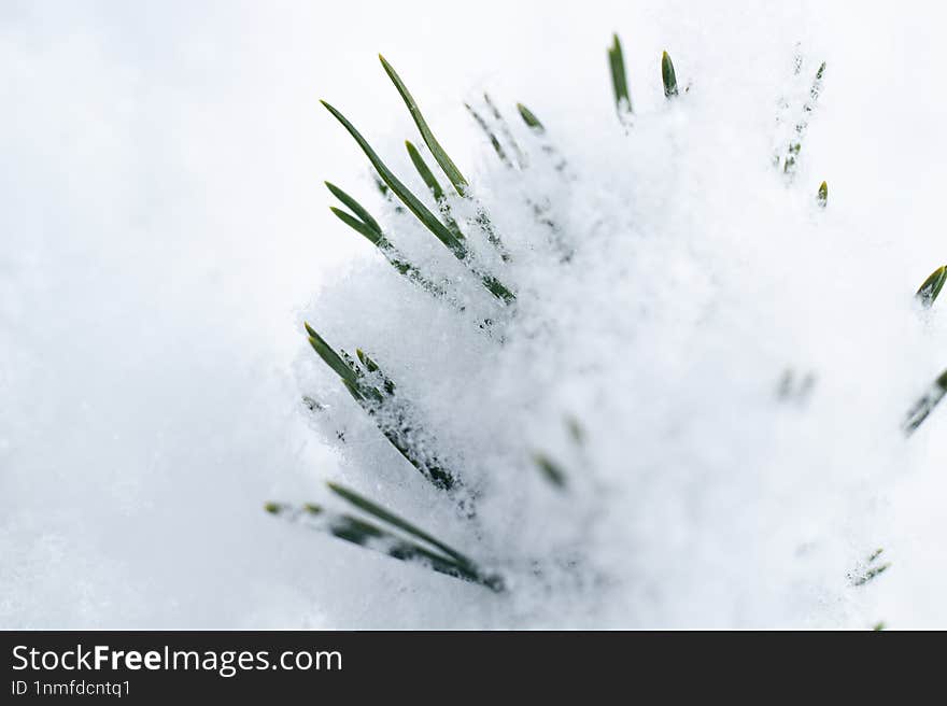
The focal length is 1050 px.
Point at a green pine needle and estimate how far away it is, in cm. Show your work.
Location: (380, 541)
Opposite edges: (268, 503), (503, 584)
Span in the image = √((503 - 268)² + (584 - 503)²) = 249 px
Physical span ≈ 2.4 cm
Depth = focal length · physical span / span in the image = 1050 · 2.4 / 249 = 10.1 cm
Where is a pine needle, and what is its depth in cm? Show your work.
Location: (426, 131)
Opposite edges: (379, 54), (464, 193)
Span in the image = √((464 - 379)² + (193 - 54)²) = 163 px
Physical span ≈ 1.9 cm
Depth = focal length · physical span / span in the image = 1050 · 1.9 / 163 = 12.2 cm
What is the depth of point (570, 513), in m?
0.09
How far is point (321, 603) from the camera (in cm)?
12.7
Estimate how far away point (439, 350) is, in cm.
12.9
